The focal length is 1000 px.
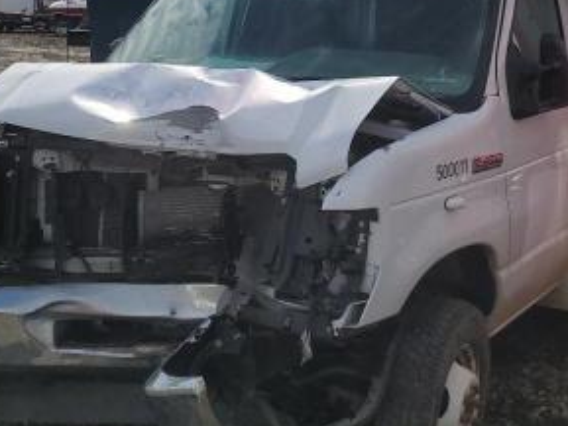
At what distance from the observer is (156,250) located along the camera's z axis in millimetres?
3884

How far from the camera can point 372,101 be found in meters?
3.46

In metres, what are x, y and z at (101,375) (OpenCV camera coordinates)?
(-0.63, 0.56, 3.62)

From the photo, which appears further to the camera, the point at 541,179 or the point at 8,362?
the point at 541,179

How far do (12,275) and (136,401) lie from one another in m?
0.77

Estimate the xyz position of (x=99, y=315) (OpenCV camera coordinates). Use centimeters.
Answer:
(-63, 35, 356)

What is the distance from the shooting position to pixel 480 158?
4038 millimetres

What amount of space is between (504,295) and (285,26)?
1.59 meters

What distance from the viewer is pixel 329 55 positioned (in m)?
4.46

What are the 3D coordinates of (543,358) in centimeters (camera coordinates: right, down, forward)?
(147, 82, 564)

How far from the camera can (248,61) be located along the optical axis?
451 cm

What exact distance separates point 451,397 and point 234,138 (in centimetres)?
138

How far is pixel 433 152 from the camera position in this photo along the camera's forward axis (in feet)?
12.1

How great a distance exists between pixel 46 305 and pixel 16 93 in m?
0.84

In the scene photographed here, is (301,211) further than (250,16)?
No

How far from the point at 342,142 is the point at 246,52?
142 centimetres

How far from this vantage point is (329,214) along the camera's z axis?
11.5ft

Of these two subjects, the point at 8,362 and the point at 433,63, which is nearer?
the point at 8,362

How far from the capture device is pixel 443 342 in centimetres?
378

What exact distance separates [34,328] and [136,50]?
1799mm

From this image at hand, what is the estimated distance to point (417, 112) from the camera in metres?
3.87
